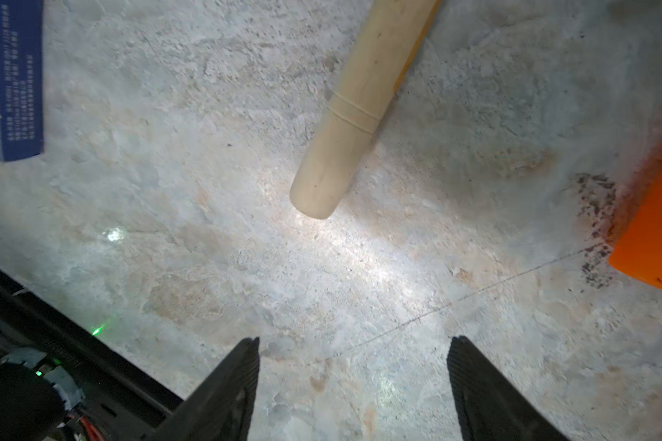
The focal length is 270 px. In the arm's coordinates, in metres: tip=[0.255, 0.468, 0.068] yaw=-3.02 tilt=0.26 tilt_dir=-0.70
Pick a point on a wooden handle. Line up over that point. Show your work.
Wooden handle: at (352, 99)
Spot straight below the gripper: (368, 265)
Error right in the image ≈ -0.005 m
Error up in the image ≈ 0.081 m
Image right, in the arm's axes = (cos(yaw), sin(yaw)) = (cos(-3.02), sin(-3.02)) = (-0.993, -0.121)
Image up, in the arm's axes = (-sin(yaw), cos(yaw)) = (0.121, -0.993)
Move = error right × image right + error up × image up = -0.005 × (-0.993, -0.121) + 0.081 × (0.121, -0.993) = (0.015, -0.080) m
New position = tip + move = (0.255, 0.468) + (0.015, -0.080) = (0.270, 0.388) m
Distance to move = √(0.015² + (-0.080)²) = 0.081 m
Lined up to begin with (within 0.02 m)? 0.081 ≥ 0.02, so no
